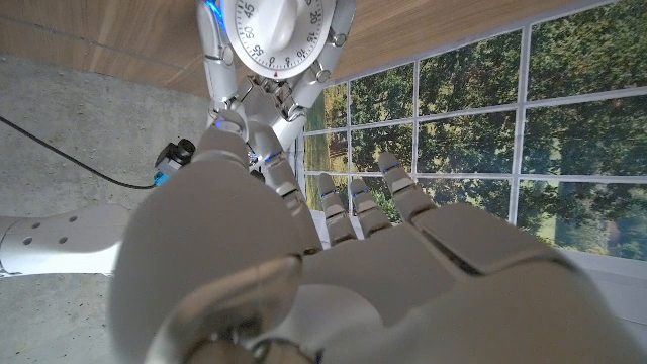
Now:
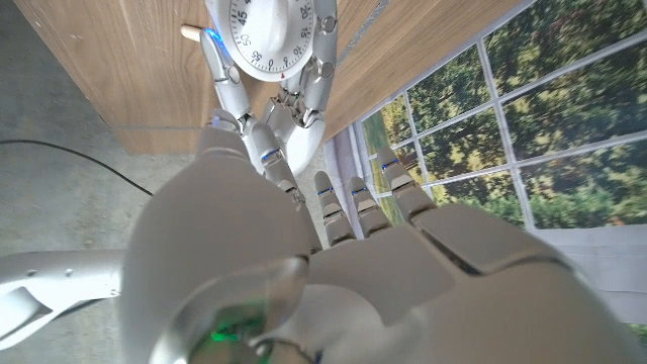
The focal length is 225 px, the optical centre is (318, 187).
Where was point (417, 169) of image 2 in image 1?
[344, 157]
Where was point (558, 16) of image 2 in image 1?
[470, 68]
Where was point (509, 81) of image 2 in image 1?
[428, 106]
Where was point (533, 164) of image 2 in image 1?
[427, 178]
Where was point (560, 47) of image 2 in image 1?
[465, 93]
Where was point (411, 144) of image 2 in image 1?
[344, 133]
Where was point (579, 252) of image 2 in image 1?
hidden
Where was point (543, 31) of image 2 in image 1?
[459, 75]
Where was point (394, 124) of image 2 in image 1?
[333, 109]
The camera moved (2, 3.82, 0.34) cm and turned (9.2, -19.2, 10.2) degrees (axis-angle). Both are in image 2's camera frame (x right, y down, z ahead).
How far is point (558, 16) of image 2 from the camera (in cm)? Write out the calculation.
Same point in image 1: (470, 68)
Lens distortion: small, but non-square pixels can throw off triangulation
Depth ≈ 39.2 cm
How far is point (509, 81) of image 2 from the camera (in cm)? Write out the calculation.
Same point in image 1: (428, 106)
Lens distortion: small, but non-square pixels can throw off triangulation
Depth ≈ 45.9 cm
